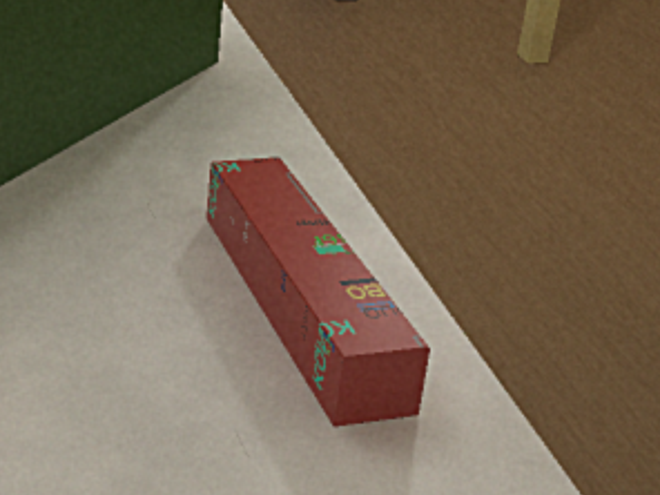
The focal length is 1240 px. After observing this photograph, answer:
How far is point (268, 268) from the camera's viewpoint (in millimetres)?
616

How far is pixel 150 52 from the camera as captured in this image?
0.825m

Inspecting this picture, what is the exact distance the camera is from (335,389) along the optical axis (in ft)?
1.805

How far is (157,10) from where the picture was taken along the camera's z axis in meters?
0.816

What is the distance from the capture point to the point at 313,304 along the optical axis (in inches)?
22.54

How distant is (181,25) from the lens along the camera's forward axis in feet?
2.800
